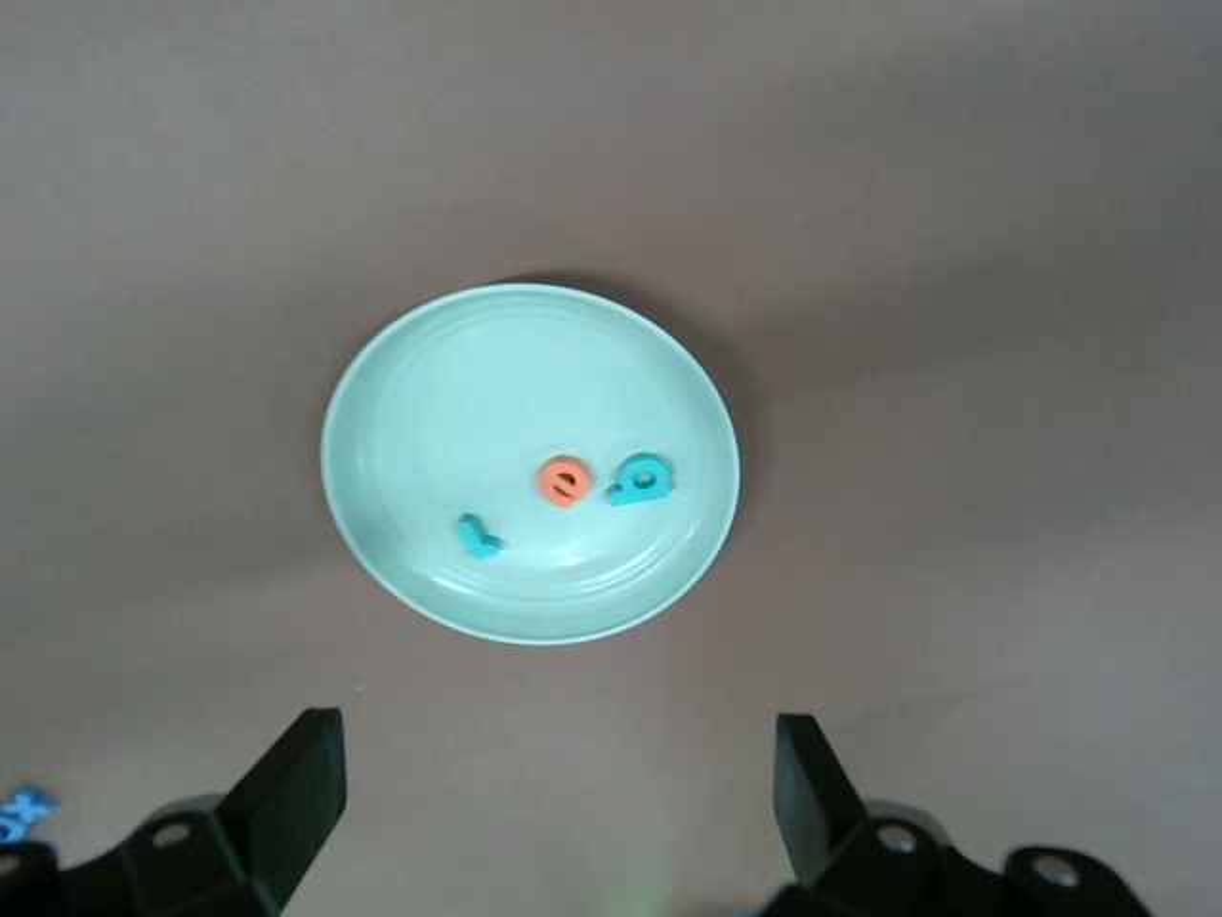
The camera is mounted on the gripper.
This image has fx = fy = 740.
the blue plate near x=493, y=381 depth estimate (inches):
13.7
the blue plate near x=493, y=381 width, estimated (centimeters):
19.6
